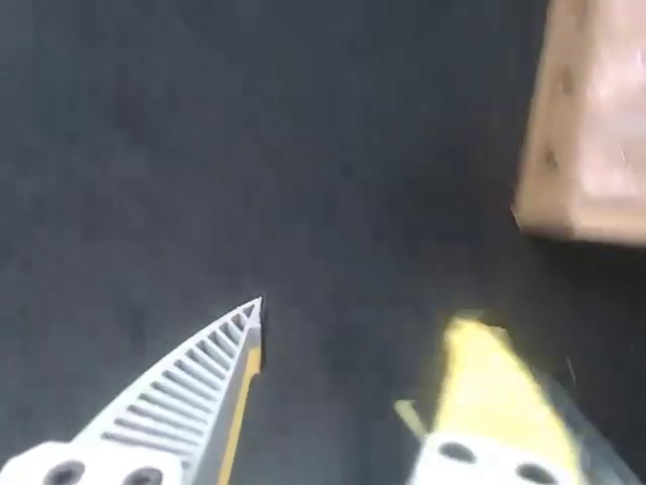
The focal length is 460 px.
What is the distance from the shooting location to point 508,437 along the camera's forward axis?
0.078 metres

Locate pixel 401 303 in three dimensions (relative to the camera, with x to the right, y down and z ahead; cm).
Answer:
(4.3, 3.2, 21.7)

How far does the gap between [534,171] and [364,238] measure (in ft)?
0.257

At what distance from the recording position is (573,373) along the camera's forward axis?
213mm

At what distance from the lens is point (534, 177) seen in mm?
197

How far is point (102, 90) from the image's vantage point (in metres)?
0.223

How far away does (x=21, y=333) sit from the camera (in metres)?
0.231

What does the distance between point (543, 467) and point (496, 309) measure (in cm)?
15.1

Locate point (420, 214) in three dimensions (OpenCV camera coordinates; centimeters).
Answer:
(5.1, -1.0, 21.4)

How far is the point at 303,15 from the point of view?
21.4cm

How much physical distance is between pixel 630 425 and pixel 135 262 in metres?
0.248

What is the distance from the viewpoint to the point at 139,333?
227mm

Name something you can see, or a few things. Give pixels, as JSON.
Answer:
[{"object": "box", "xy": [591, 121]}]

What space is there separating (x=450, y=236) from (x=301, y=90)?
98 mm

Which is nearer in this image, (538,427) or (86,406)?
(538,427)

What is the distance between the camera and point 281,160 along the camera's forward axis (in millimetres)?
217

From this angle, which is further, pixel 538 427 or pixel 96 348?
pixel 96 348

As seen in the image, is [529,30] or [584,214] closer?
[584,214]
